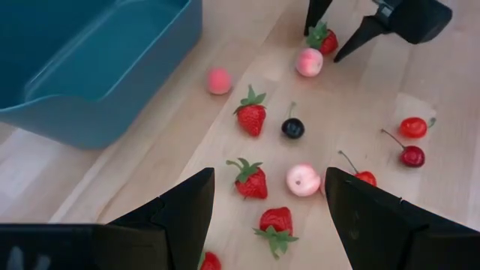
Hit the red cherry located at (412, 156) sideways toward the nearest side edge of the frame. Which way is that, left or right? -> Right.
To shift a zoomed-in viewing window from the red cherry located at (412, 156) over to the pink ball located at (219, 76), would the window move right or left? -> Left.
Reading the picture upward from its lower edge, which comes last, the pink ball or the red cherry located at (412, 156)? -> The pink ball.
Taking the top-left corner as the origin, which would have the minimum y pixel coordinate, the strawberry located at (250, 183) or the pink ball? -> The pink ball.
